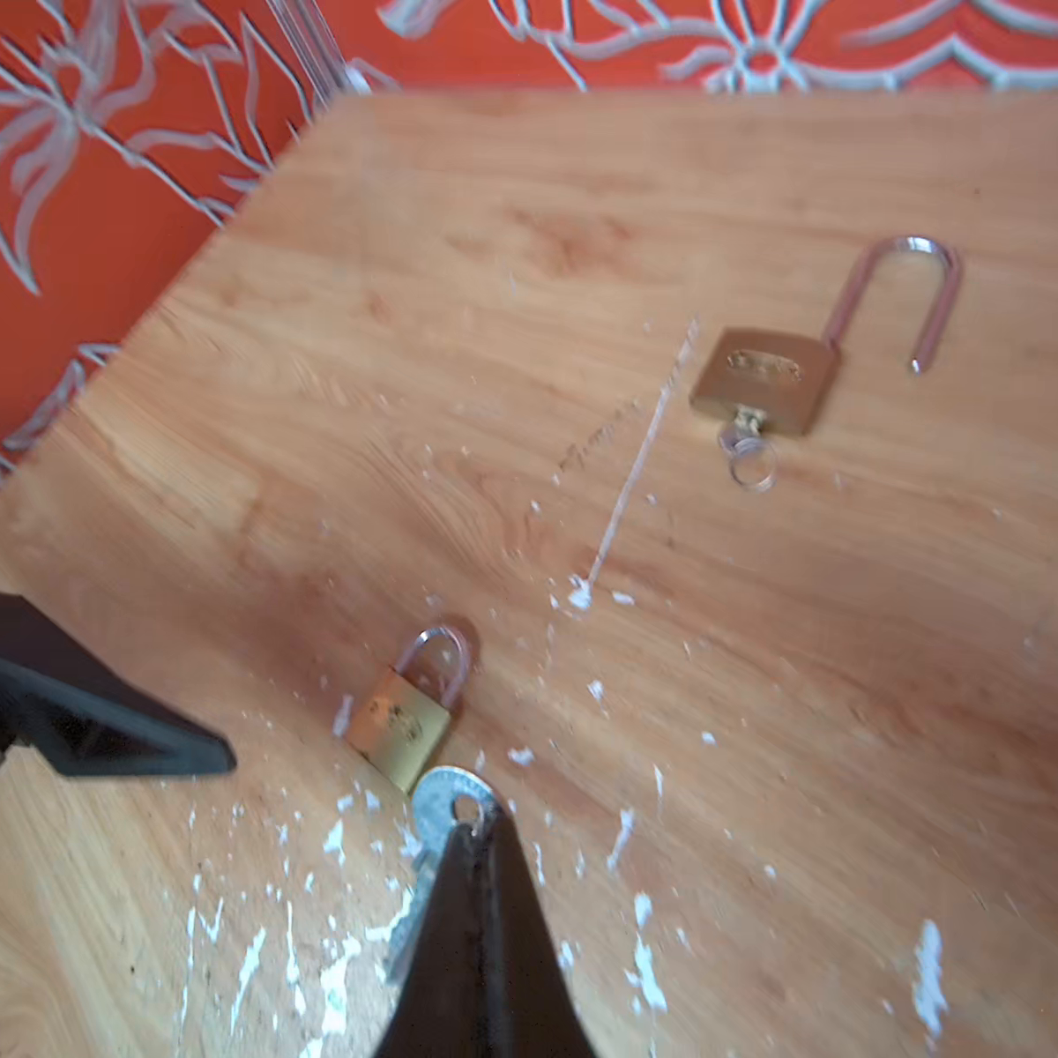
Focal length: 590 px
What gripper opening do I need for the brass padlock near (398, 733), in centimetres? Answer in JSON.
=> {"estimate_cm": 4.1}
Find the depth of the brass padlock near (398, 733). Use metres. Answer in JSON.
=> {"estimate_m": 0.284}
